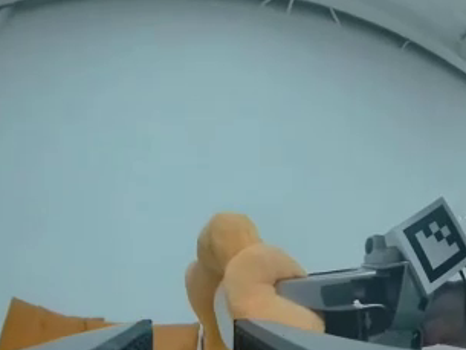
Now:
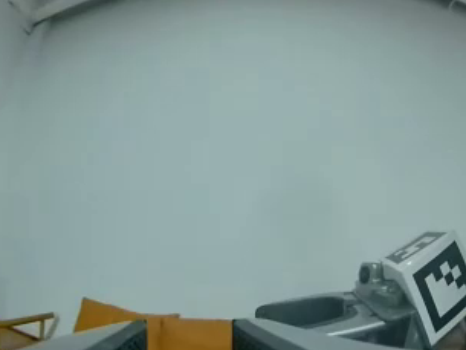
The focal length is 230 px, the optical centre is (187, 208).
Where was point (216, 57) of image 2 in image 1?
[164, 71]
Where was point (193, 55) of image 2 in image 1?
[142, 67]
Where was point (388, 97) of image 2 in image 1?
[322, 126]
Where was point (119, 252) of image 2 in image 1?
[50, 254]
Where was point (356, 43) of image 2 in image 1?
[300, 73]
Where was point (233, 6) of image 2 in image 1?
[190, 23]
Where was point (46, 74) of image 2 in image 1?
[0, 64]
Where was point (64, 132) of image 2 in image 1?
[8, 127]
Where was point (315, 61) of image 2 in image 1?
[257, 87]
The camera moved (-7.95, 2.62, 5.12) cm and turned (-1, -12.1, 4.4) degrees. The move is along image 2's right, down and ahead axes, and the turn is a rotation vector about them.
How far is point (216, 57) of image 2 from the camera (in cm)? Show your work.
Match in image 1: (164, 71)
Lens distortion: too large to triangulate
Estimated depth ≈ 92.9 cm
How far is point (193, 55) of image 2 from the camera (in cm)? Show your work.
Match in image 1: (142, 67)
Lens distortion: too large to triangulate
Estimated depth ≈ 95.7 cm
